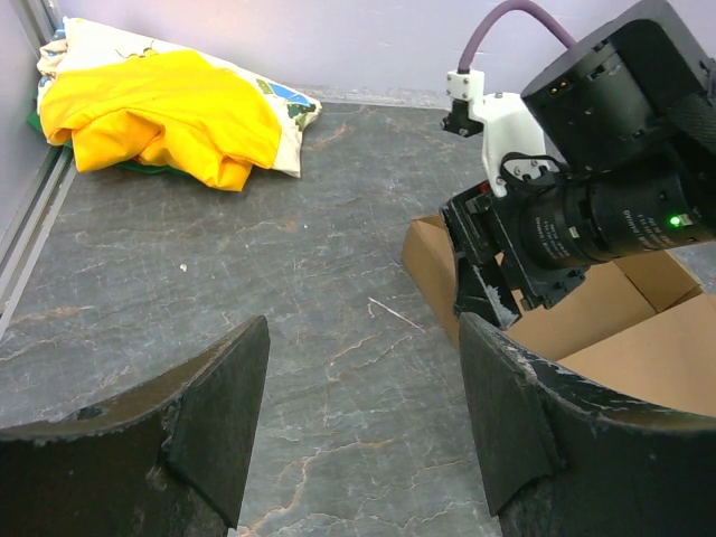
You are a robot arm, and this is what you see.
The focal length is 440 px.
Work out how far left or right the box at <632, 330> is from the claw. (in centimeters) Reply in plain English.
The left/right displacement of the box at <632, 330> relative to the tool tip is 26 centimeters to the right.

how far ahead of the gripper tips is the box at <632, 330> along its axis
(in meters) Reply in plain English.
In the gripper's forward direction, the gap from the tips to the box at <632, 330> measures 0.13 meters.

